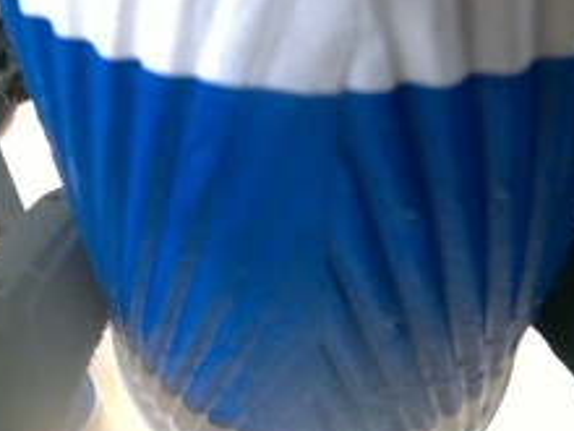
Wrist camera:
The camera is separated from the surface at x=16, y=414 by 0.07 meters.
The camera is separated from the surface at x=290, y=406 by 0.07 meters.
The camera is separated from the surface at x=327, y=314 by 0.06 meters.
